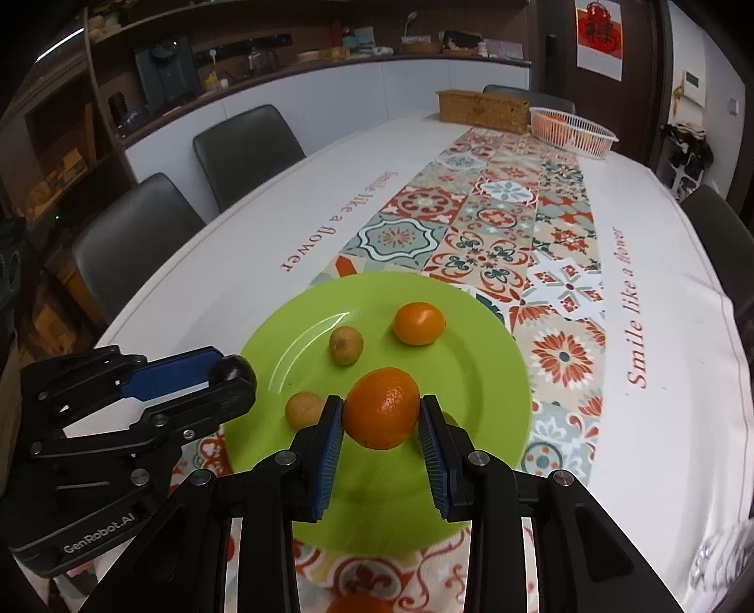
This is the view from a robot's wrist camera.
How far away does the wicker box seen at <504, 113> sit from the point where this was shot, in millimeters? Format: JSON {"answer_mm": 575}
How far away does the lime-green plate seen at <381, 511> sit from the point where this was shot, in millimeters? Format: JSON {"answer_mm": 145}
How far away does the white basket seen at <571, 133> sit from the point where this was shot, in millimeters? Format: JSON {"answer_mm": 480}
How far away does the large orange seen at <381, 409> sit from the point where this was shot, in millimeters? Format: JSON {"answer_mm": 105}
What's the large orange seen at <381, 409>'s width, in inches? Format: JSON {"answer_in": 1.1}
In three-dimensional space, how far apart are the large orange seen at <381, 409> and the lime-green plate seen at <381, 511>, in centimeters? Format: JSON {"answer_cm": 8.7}
